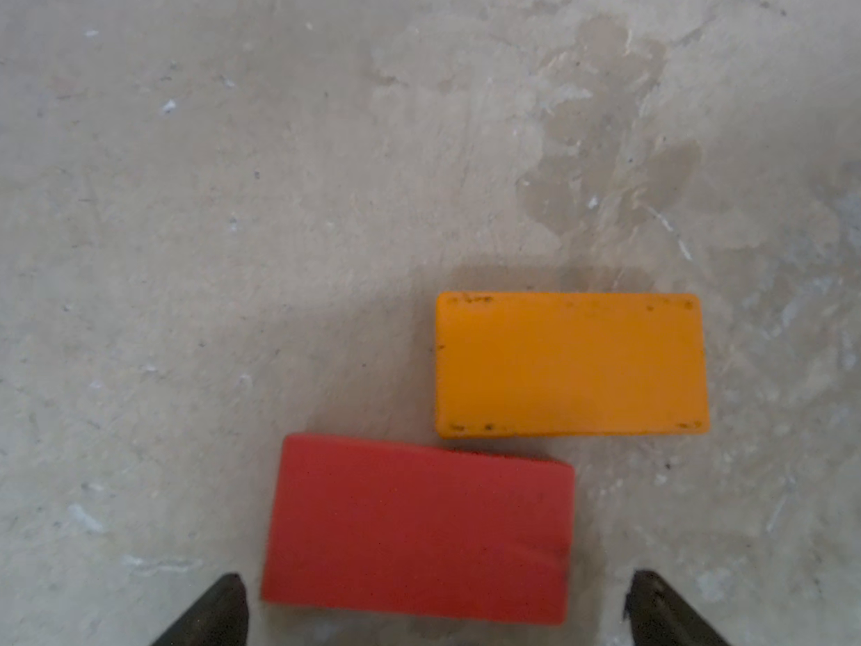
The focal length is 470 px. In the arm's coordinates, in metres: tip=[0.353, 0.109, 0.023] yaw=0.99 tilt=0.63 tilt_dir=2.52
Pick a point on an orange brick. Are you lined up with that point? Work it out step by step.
Orange brick: pixel (570, 362)
Where the gripper would land if lowered straight down: (430, 602)
Offset right in the picture ≈ 0.029 m
Offset up in the picture ≈ 0.044 m
Picture right, in the arm's axes = (cos(yaw), sin(yaw)) = (cos(0.99), sin(0.99)) = (0.549, 0.836)
Picture up, in the arm's axes = (-sin(yaw), cos(yaw)) = (-0.836, 0.549)
Move = offset right × picture right + offset up × picture up = 0.029 × (0.549, 0.836) + 0.044 × (-0.836, 0.549) = (-0.021, 0.048) m
New position = tip + move = (0.353, 0.109) + (-0.021, 0.048) = (0.332, 0.157) m
Distance to move = √((-0.021)² + 0.048²) = 0.052 m
Lined up (within 0.02 m)? 0.052 ≥ 0.02, so no
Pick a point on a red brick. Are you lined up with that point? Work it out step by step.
Red brick: pixel (417, 530)
Where the gripper would land if lowered straight down: (430, 602)
Offset right in the picture ≈ -0.003 m
Offset up in the picture ≈ 0.014 m
Picture right, in the arm's axes = (cos(yaw), sin(yaw)) = (cos(0.99), sin(0.99)) = (0.549, 0.836)
Picture up, in the arm's axes = (-sin(yaw), cos(yaw)) = (-0.836, 0.549)
Move = offset right × picture right + offset up × picture up = -0.003 × (0.549, 0.836) + 0.014 × (-0.836, 0.549) = (-0.013, 0.005) m
New position = tip + move = (0.353, 0.109) + (-0.013, 0.005) = (0.340, 0.114) m
Distance to move = √((-0.013)² + 0.005²) = 0.014 m
Lined up (within 0.02 m)? 0.014 < 0.02, so yes
